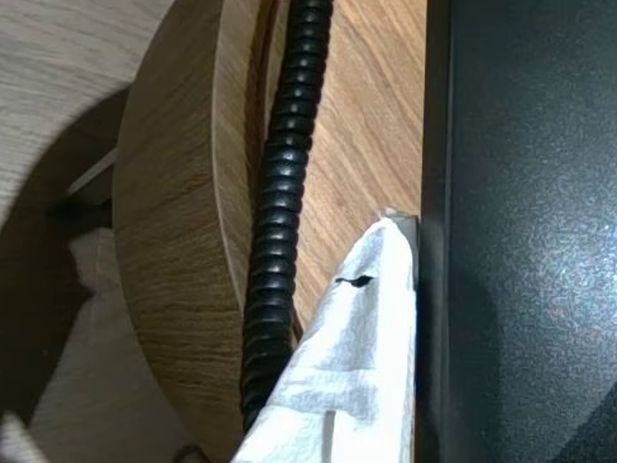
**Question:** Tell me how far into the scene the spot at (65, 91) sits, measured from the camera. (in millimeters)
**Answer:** 827 mm

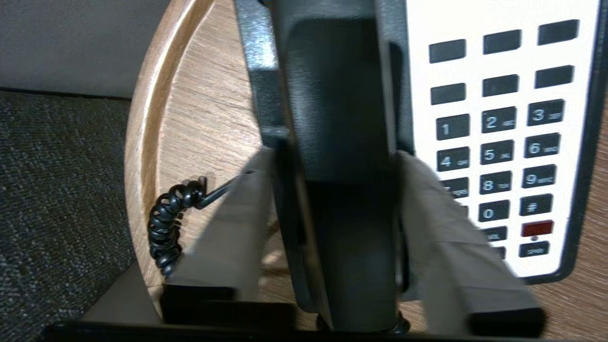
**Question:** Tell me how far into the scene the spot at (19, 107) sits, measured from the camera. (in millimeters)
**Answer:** 384 mm

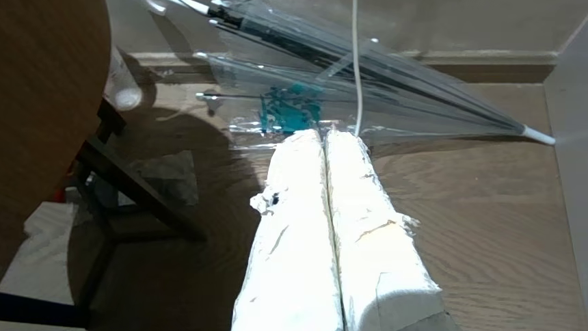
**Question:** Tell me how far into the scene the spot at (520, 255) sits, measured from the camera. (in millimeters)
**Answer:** 710 mm

